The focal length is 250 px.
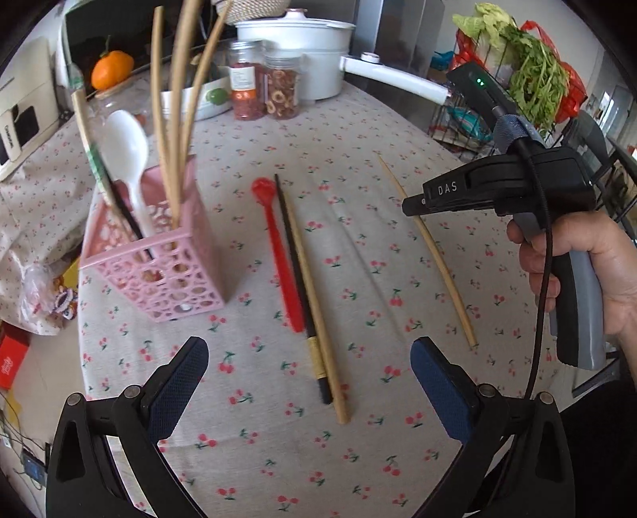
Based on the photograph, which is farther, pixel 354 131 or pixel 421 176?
pixel 354 131

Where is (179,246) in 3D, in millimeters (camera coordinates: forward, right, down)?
(117, -70, -12)

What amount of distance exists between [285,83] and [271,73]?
0.096 feet

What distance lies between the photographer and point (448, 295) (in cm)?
21.2

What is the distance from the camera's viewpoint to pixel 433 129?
0.508 meters

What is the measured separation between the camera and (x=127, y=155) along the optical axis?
0.120 metres

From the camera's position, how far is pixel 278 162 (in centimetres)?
29.8

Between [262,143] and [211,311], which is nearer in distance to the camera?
[211,311]

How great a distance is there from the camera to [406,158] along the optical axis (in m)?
0.331

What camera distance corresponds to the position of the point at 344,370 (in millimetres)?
174

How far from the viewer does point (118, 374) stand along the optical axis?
149 millimetres

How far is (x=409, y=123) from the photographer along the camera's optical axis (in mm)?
406

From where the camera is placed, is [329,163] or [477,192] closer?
[477,192]

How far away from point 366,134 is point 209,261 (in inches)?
13.14

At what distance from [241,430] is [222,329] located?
0.267 feet

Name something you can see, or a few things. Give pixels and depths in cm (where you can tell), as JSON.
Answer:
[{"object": "black chopstick", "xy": [298, 271], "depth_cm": 21.3}, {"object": "white pot", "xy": [304, 48]}, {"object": "red spoon", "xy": [278, 255], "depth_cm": 22.1}, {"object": "thin stick", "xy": [434, 252], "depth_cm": 23.7}, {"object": "orange", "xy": [112, 70]}, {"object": "white spoon", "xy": [129, 159], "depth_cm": 12.2}]

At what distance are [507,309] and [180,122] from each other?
334mm

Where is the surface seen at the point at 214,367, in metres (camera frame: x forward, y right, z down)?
(0.167, -0.075, 0.076)
